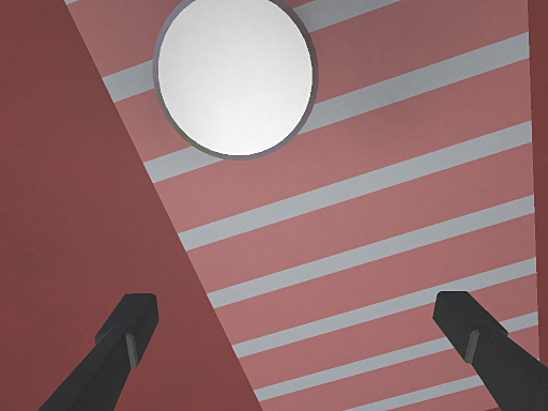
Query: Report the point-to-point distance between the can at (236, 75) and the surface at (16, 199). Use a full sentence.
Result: The distance from the can at (236, 75) to the surface at (16, 199) is 0.175m.
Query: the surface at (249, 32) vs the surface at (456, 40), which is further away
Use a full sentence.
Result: Between the surface at (249, 32) and the surface at (456, 40), the greater distance from the camera belongs to the surface at (456, 40).
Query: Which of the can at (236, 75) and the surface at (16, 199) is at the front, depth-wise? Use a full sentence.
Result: Of the two, the can at (236, 75) and the surface at (16, 199), the one nearest the camera is the can at (236, 75).
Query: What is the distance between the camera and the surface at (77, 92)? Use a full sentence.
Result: The z-distance from the camera to the surface at (77, 92) is 0.198m.
